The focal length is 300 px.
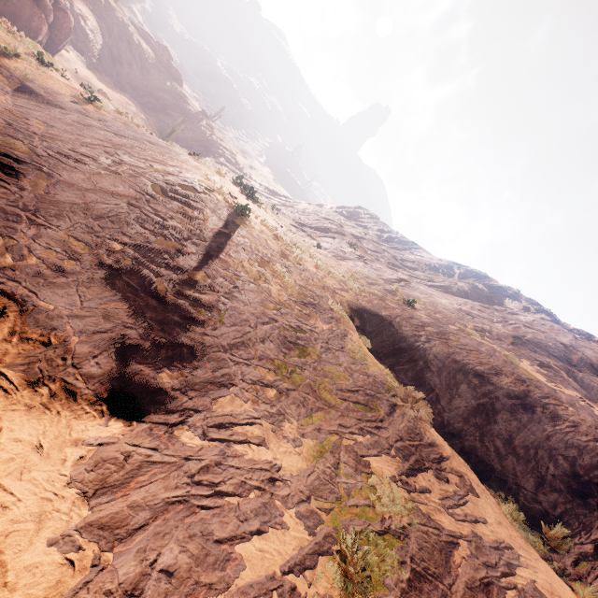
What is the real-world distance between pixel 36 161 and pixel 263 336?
596 centimetres

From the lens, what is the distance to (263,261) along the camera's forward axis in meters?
9.22

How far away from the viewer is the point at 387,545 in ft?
14.2

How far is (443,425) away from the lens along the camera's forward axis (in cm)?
968

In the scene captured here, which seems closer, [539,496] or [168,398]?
[168,398]

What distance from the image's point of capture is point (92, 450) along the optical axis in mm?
3955

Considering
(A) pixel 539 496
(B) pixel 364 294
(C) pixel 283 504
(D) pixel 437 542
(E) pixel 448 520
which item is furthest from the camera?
(B) pixel 364 294

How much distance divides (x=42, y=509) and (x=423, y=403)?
7.23 meters

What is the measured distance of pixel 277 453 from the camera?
193 inches

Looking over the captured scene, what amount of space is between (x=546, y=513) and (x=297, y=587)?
8.43 meters

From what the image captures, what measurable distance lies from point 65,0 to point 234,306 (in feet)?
188

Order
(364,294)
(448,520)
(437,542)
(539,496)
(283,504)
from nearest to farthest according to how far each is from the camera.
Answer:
(283,504), (437,542), (448,520), (539,496), (364,294)

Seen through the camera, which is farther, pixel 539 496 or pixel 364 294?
pixel 364 294

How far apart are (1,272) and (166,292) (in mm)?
2430

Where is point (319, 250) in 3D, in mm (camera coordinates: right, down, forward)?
(1134, -2716, 16875)

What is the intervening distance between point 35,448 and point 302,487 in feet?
11.6

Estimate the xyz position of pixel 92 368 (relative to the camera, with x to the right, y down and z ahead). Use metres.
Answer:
(-3.19, 1.08, 4.62)

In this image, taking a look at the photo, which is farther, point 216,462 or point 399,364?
point 399,364

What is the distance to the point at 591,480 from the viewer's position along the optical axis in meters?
8.34

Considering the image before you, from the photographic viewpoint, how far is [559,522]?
305 inches

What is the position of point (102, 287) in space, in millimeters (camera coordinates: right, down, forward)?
(-3574, -212, 5434)

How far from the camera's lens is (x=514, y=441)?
368 inches

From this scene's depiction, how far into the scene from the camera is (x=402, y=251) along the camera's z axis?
128 ft
